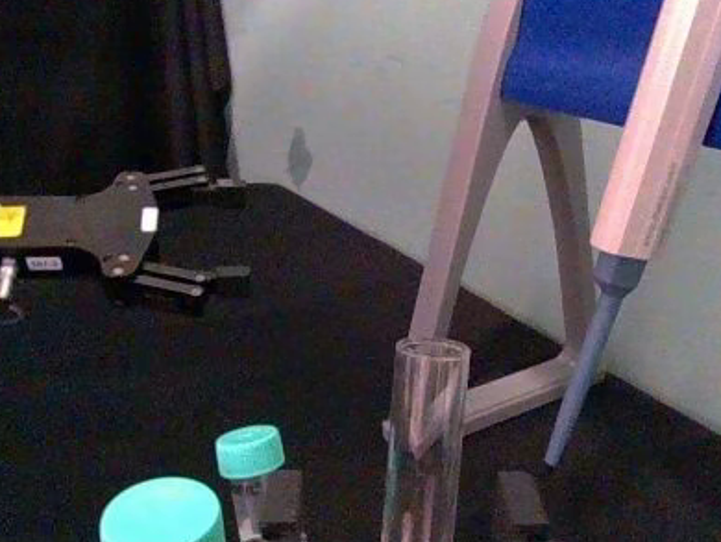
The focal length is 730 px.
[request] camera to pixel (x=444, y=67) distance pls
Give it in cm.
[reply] Around 60.4 cm.
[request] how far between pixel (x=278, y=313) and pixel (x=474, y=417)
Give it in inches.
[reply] 8.5 in or so.
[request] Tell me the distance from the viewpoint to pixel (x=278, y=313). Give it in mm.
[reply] I'd estimate 602 mm.
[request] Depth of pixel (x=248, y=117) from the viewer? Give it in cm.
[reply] Somewhere near 97.3 cm.
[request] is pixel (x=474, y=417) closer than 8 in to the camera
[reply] No.
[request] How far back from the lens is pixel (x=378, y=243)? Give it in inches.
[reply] 29.2 in, roughly.
